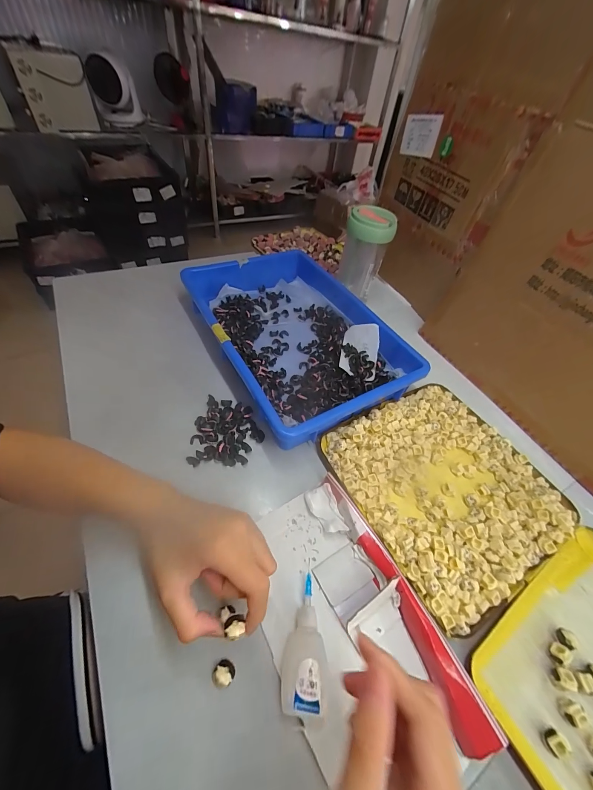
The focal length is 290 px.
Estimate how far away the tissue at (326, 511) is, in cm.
32.2
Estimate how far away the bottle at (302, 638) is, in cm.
25.0
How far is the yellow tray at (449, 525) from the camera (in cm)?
35.7
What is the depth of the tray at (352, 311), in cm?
46.9
